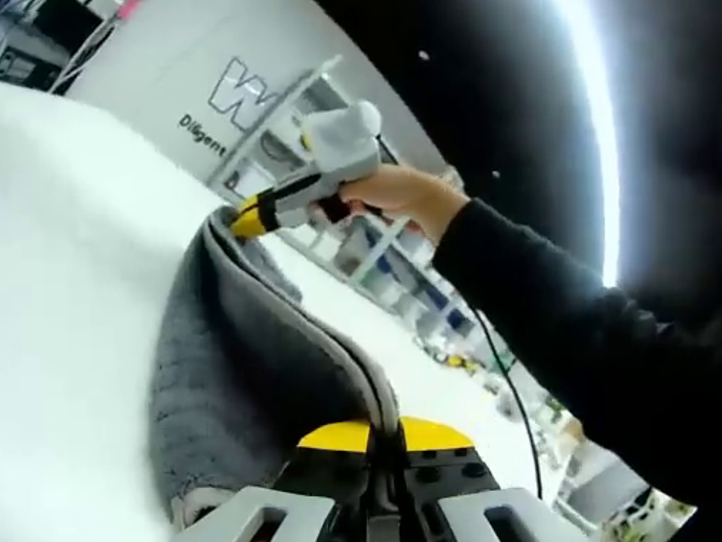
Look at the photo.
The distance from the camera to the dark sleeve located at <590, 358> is twenty-one centimetres.
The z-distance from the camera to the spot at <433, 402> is forty-six centimetres.
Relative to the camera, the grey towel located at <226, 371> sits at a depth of fifteen centimetres.
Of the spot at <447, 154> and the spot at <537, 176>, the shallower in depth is the spot at <537, 176>.
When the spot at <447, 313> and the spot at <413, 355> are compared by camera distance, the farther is the spot at <447, 313>.
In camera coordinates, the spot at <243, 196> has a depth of two hundred thirty-one centimetres.
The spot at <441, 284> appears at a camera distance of three hundred sixty-four centimetres.
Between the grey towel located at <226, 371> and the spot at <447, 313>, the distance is three hundred eighty-nine centimetres.
